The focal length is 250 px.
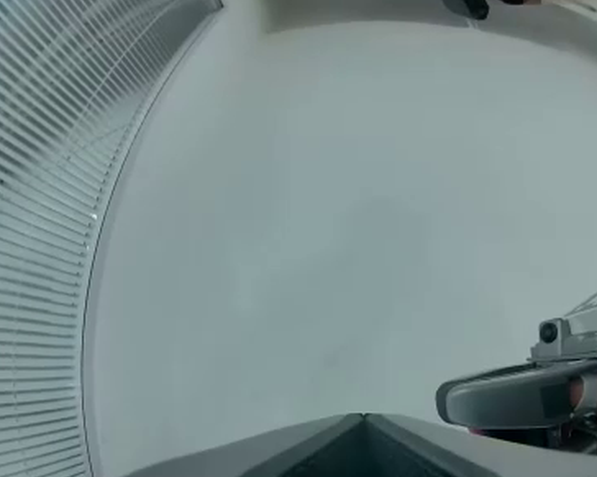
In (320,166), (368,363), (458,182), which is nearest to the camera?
(368,363)

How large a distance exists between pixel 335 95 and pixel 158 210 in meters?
0.685

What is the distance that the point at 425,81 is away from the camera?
2.627 feet

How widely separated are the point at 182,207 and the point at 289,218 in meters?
0.335

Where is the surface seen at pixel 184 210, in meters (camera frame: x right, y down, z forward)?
(-0.353, -0.092, 0.790)

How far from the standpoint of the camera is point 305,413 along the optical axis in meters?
0.542

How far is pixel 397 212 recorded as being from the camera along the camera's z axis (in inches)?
25.74

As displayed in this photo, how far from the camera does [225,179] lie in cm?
86.1

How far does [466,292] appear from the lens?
0.524 meters

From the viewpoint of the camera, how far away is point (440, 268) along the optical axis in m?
0.567

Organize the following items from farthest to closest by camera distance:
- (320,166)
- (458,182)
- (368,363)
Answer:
(320,166), (458,182), (368,363)

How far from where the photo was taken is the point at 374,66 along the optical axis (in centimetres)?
88.7

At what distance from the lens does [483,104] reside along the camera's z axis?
2.314 ft

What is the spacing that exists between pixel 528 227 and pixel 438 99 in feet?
1.791

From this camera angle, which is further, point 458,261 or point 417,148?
point 417,148

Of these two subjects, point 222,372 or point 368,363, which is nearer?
point 368,363

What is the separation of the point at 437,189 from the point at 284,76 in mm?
772

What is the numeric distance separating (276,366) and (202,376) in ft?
0.772

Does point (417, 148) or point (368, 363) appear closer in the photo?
point (368, 363)

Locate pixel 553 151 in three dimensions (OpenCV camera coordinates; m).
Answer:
(0.836, -0.365, 0.570)

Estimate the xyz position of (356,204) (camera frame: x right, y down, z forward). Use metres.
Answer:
(0.160, -0.101, 0.696)

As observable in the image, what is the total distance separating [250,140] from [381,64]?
582 mm

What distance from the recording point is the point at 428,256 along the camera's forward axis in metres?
0.587
